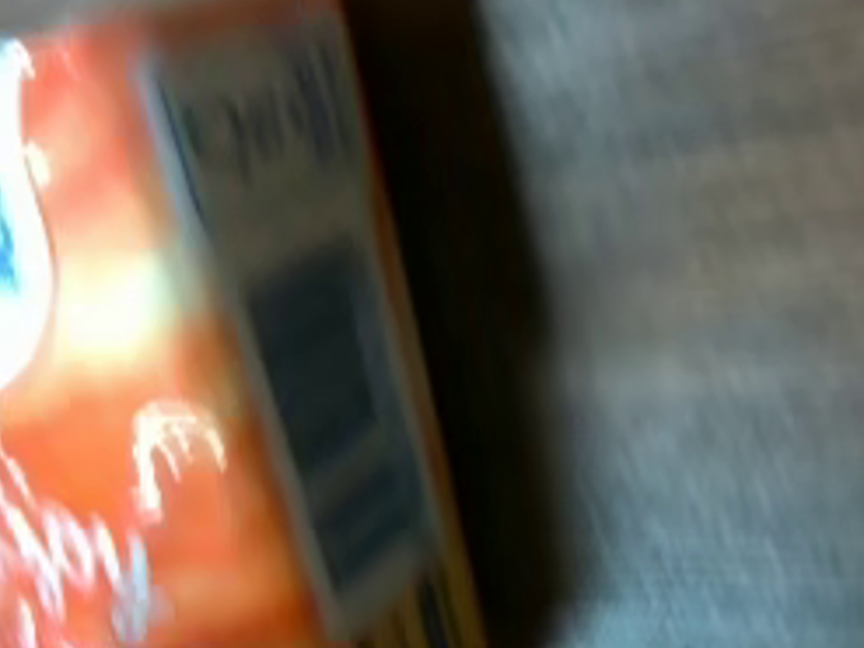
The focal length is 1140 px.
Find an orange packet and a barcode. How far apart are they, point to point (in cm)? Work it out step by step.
Orange packet: at (78, 218), depth ~ 7.8 cm
Barcode: at (316, 327), depth ~ 8.5 cm
Difference across the image ~ 1.7 cm
Depth difference = 8.5 - 7.8 = 0.7 cm
Total distance = sqrt(difference across the image**2 + depth difference**2) = sqrt(1.7**2 + 0.7**2) = 1.8 cm
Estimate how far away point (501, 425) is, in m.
0.100
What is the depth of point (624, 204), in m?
0.085
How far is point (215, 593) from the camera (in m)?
0.089
